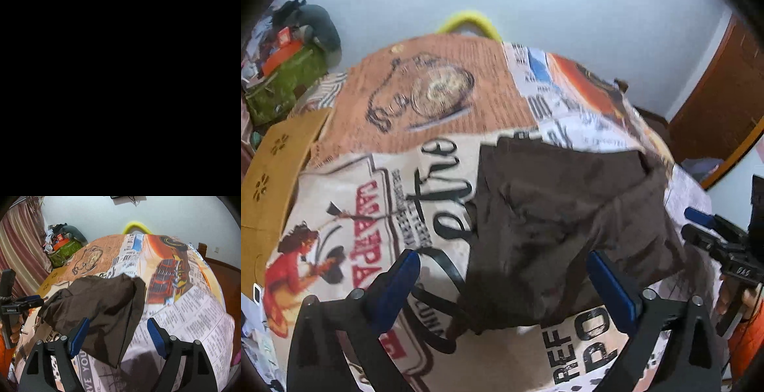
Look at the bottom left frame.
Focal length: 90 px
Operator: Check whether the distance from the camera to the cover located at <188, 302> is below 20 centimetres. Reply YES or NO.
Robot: YES
